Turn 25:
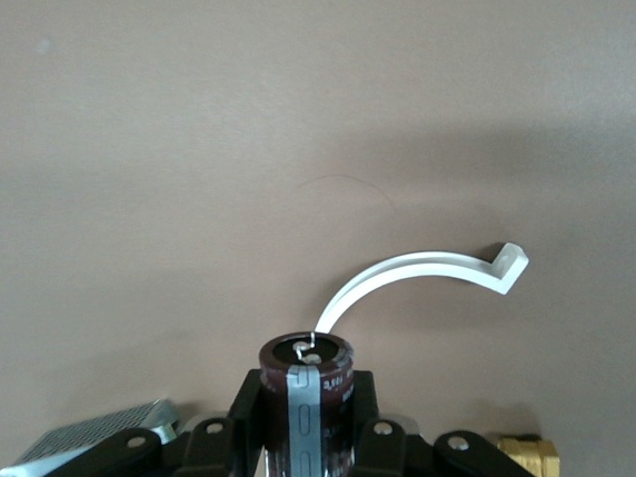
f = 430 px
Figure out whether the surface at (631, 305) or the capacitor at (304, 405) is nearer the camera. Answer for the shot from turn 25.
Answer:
Between the surface at (631, 305) and the capacitor at (304, 405), the nearer to the camera turns out to be the capacitor at (304, 405).
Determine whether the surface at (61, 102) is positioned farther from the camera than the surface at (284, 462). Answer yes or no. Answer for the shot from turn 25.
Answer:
yes
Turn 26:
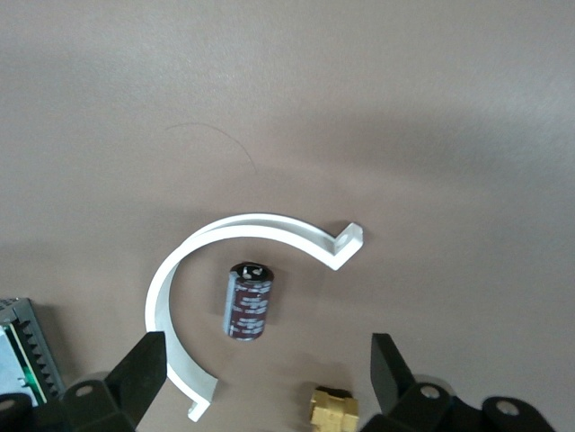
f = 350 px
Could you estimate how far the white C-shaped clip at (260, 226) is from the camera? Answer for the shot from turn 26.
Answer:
The depth of the white C-shaped clip at (260, 226) is 8.5 inches.
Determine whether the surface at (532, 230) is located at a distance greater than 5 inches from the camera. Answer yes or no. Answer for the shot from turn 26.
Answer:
yes
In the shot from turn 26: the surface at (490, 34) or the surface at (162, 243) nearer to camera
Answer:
Checking the surface at (490, 34) against the surface at (162, 243), the one with less depth is the surface at (490, 34).
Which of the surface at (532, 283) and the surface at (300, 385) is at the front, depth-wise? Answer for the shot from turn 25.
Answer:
Comparing how far the surface at (532, 283) and the surface at (300, 385) are from the camera, the nearer is the surface at (300, 385).
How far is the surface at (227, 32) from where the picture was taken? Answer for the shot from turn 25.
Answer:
The surface at (227, 32) has a depth from the camera of 10.1 inches.
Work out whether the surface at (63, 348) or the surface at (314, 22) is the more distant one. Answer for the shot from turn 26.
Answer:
Of the pair the surface at (63, 348) and the surface at (314, 22), the one farther out is the surface at (63, 348).
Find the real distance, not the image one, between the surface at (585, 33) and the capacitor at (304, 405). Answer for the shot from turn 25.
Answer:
Straight-line distance, the surface at (585, 33) to the capacitor at (304, 405): 9.9 inches.
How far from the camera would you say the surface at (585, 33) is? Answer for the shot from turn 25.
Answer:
The surface at (585, 33) appears at a camera distance of 9.3 inches.
